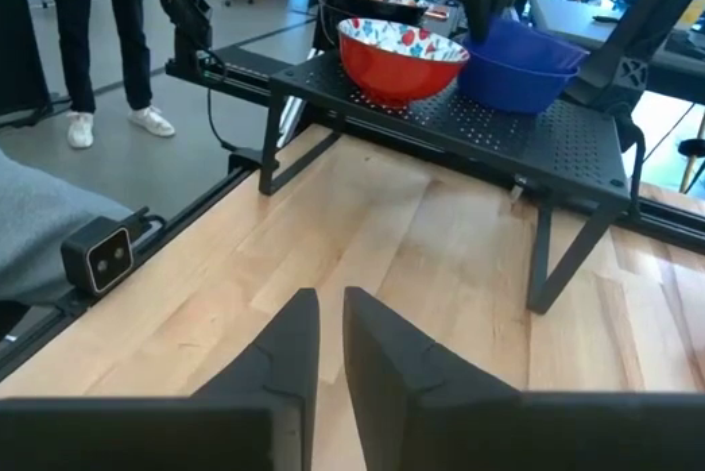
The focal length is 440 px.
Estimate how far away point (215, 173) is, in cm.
210.8
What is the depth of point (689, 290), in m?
0.477
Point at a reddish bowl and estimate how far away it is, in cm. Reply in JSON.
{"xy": [405, 61], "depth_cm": 35.2}
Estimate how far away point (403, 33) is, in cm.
43.4
